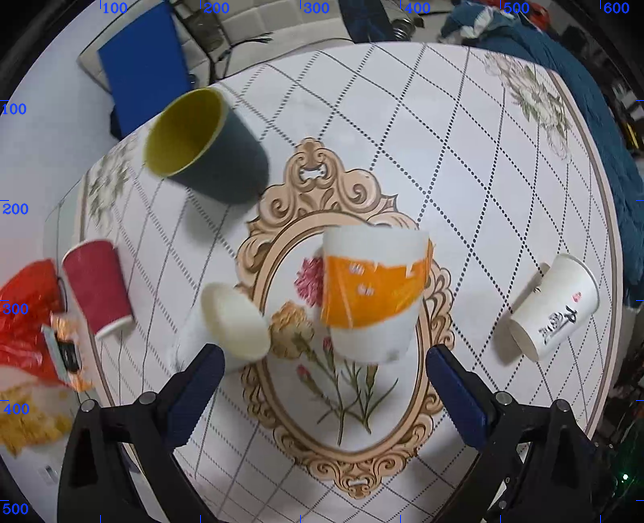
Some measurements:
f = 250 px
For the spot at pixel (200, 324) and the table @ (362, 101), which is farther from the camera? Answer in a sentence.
The table @ (362, 101) is the farther one.
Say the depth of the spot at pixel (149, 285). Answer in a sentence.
Its depth is about 25.8 cm.
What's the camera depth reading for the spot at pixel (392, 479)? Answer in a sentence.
Its depth is about 22.7 cm.
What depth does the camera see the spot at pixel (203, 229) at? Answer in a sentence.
That's 24.7 cm.
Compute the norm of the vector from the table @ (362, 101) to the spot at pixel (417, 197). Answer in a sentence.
The distance is about 12.8 cm.
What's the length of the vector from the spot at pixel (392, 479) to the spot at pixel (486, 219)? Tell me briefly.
Roughly 33.6 cm.
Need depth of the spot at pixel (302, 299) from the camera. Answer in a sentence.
It's roughly 23.6 cm from the lens.
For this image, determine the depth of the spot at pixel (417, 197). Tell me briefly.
Looks like 22.3 cm.
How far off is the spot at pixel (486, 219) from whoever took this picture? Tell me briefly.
Around 21.4 cm.
